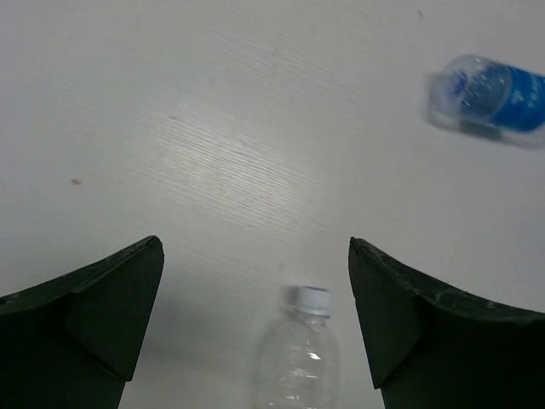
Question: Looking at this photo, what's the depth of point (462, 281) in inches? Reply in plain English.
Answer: 14.9 inches from the camera.

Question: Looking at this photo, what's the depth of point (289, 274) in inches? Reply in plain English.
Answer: 12.9 inches from the camera.

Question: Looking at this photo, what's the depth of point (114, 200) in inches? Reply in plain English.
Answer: 11.5 inches from the camera.

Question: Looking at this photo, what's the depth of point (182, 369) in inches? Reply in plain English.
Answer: 11.7 inches from the camera.

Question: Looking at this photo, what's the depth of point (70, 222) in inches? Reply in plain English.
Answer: 11.1 inches from the camera.

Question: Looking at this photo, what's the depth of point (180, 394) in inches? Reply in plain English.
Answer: 11.7 inches from the camera.

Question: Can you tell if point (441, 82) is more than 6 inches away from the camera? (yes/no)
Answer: yes

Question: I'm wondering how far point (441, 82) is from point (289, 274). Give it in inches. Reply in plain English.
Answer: Roughly 11.2 inches.

